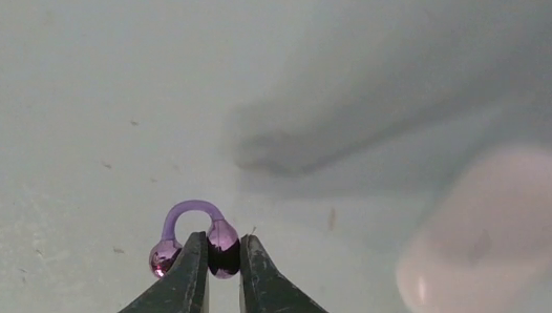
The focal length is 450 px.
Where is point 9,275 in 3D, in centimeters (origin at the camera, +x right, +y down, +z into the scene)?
(-11.3, 5.0, 17.7)

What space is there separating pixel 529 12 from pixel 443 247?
0.247ft

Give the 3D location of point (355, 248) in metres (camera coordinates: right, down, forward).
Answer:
(0.029, 0.034, 0.170)

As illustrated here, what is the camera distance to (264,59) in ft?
0.494

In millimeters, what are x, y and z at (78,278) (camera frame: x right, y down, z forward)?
(-82, 51, 177)

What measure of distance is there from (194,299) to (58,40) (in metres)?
0.108

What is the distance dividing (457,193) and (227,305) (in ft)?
0.312

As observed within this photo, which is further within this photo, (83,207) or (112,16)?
(83,207)

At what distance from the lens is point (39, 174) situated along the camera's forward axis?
163 millimetres

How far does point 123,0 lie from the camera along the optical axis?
0.476 feet

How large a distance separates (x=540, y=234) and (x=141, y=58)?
13.8cm

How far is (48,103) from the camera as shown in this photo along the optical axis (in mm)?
155

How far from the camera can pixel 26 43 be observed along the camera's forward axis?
14.9 cm

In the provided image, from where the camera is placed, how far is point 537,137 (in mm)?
157

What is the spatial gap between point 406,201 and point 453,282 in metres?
0.031

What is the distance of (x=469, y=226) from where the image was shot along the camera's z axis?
0.476 feet

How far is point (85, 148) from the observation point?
0.525 feet

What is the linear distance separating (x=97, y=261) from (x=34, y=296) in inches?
1.43

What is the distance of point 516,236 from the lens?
0.468 ft
